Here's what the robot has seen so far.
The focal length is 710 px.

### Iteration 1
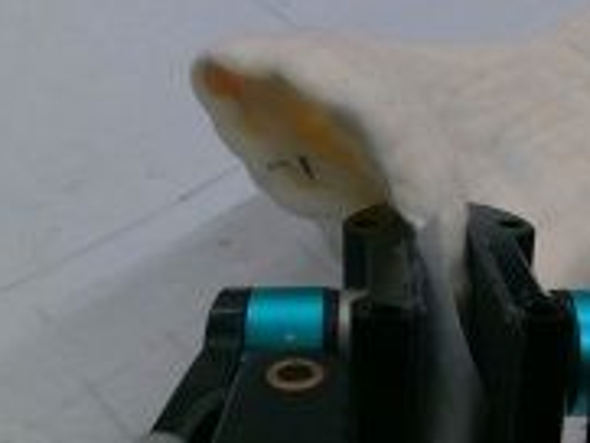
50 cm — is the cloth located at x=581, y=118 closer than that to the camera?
Yep.

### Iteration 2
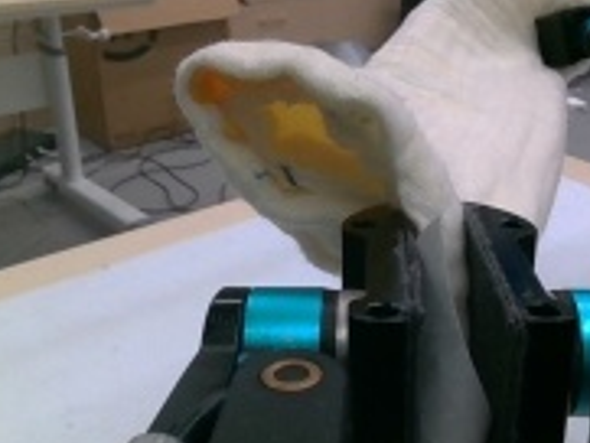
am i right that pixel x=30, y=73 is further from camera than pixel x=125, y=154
Nope.
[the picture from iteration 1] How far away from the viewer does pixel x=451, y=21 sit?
The scene depth at pixel x=451, y=21 is 25.8 cm.
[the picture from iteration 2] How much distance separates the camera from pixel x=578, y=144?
Along the camera's viewing axis, pixel x=578, y=144 is 274.4 cm out.

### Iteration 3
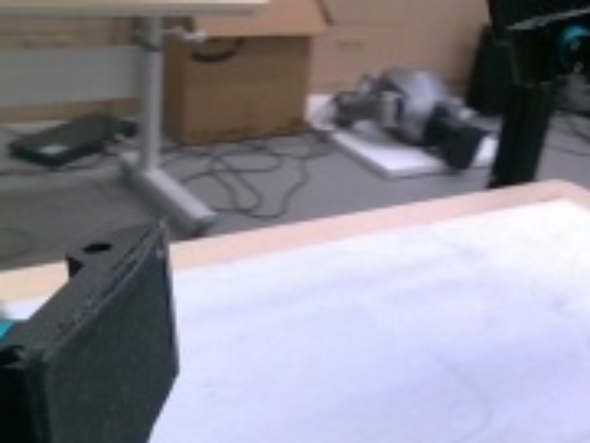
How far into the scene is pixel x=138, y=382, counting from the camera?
By my estimate, pixel x=138, y=382 is 9.0 cm from the camera.
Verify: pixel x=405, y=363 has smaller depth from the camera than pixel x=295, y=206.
Yep.
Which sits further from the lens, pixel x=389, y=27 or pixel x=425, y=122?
Between pixel x=389, y=27 and pixel x=425, y=122, the one that lies farther from the camera is pixel x=389, y=27.
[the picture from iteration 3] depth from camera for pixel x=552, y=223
The camera is separated from pixel x=552, y=223 by 69.1 cm.
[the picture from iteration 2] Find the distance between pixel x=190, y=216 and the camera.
Pixel x=190, y=216 is at a depth of 59.8 cm.
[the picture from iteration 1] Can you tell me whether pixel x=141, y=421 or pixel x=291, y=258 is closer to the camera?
Between pixel x=291, y=258 and pixel x=141, y=421, the nearer to the camera turns out to be pixel x=141, y=421.
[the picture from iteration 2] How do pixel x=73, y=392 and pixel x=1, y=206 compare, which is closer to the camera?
Weighing pixel x=73, y=392 against pixel x=1, y=206 for camera distance, the nearer is pixel x=73, y=392.
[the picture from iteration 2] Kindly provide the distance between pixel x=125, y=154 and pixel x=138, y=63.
Straight-line distance, pixel x=125, y=154 to pixel x=138, y=63: 31.3 cm.
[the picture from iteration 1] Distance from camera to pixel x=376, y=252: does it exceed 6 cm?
Yep.
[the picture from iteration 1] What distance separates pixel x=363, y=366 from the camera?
Pixel x=363, y=366 is at a depth of 7.9 cm.
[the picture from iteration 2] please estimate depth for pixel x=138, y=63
Pixel x=138, y=63 appears at a camera distance of 245.5 cm.
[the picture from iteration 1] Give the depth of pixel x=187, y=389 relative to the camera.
Pixel x=187, y=389 has a depth from the camera of 7.9 cm.
